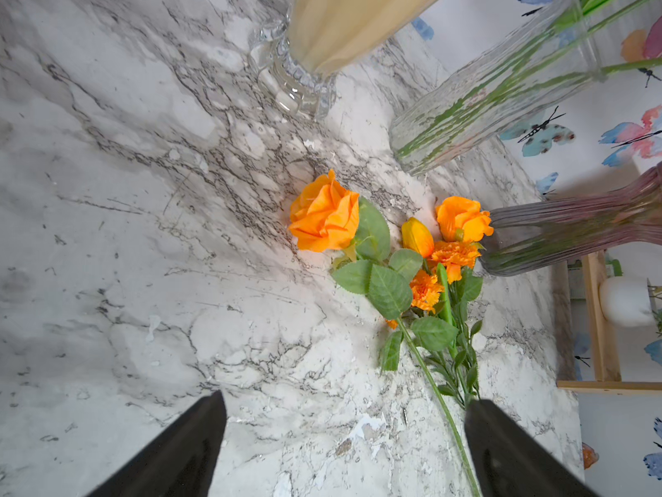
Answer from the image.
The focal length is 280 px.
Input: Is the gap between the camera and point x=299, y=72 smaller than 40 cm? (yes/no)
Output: yes
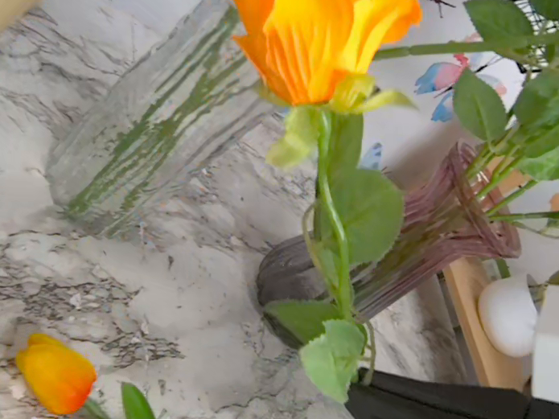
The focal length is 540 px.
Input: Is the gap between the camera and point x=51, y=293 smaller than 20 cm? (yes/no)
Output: no
